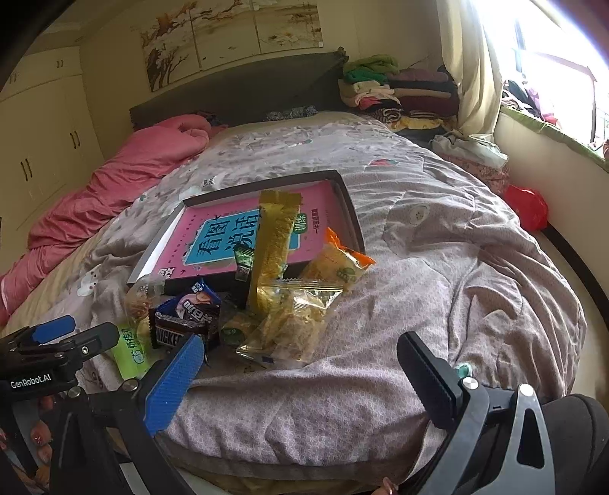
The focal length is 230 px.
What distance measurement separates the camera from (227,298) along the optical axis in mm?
208

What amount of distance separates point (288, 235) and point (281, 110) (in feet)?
6.65

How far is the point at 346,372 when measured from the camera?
0.523 feet

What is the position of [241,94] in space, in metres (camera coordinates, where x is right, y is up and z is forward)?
(-0.535, 1.532, 1.616)

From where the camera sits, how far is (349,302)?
217 millimetres

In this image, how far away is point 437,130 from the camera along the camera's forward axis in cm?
128.6

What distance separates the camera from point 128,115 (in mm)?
1574

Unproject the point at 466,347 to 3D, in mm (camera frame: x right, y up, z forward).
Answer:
(151, -74, 167)

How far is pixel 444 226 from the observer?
0.27 m

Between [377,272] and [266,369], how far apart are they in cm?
14.4

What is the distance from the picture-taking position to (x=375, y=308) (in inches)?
8.10

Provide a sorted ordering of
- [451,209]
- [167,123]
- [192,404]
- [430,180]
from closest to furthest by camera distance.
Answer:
[192,404], [451,209], [430,180], [167,123]

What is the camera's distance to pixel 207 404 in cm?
16.3

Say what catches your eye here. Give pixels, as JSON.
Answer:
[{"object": "clear bag", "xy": [293, 324]}]

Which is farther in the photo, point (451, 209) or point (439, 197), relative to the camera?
point (439, 197)

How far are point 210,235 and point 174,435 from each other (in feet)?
0.94

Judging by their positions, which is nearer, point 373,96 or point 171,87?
point 373,96

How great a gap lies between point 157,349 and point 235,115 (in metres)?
2.13
